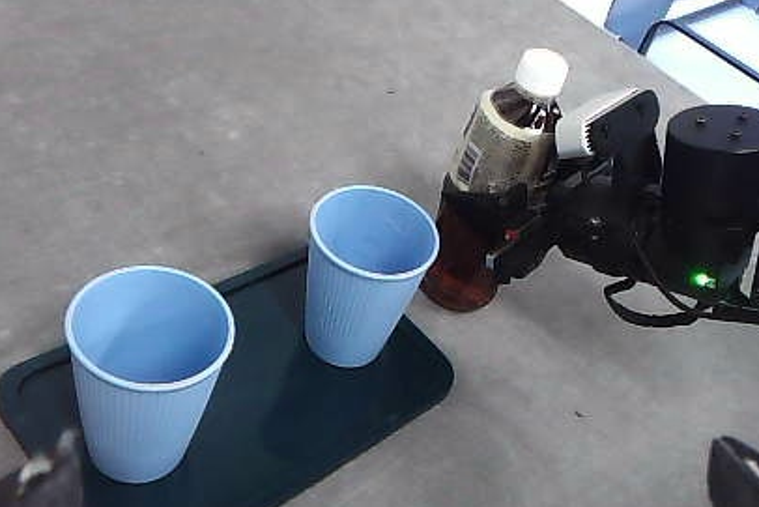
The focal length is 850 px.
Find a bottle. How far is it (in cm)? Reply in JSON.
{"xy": [505, 150], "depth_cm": 53.1}
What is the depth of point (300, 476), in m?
0.527
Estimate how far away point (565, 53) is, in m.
1.026
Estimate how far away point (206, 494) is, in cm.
50.2
